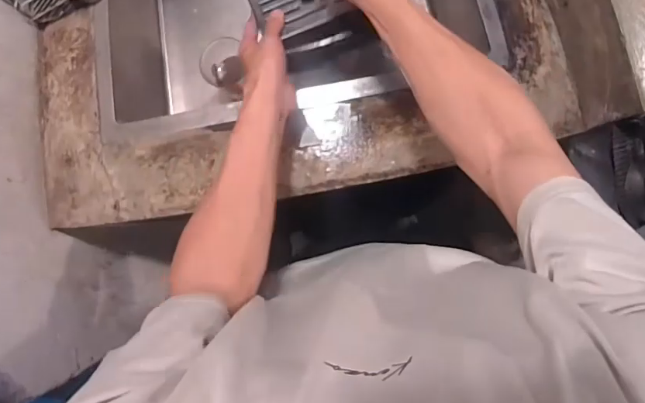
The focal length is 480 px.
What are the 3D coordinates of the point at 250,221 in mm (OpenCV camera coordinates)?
(-68, 20, 454)

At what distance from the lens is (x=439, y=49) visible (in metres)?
0.384

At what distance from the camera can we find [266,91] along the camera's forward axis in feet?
1.642

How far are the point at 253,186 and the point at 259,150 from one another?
0.041 metres

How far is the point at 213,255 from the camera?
0.423 meters

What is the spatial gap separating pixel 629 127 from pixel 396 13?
1.156 feet

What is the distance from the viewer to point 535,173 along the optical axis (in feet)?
1.031

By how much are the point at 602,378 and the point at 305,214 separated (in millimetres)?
1169

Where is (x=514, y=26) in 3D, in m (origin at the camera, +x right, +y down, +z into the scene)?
(0.280, -0.234, 0.607)

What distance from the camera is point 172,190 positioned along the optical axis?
63.2 centimetres

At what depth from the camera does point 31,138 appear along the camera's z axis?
2.022 ft

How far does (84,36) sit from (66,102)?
0.350 feet

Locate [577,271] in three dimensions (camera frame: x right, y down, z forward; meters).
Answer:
(0.153, 0.049, 0.257)

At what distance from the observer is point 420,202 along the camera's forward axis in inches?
54.20

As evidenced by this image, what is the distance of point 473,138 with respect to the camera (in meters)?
0.368

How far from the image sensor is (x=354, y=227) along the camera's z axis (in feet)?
4.454
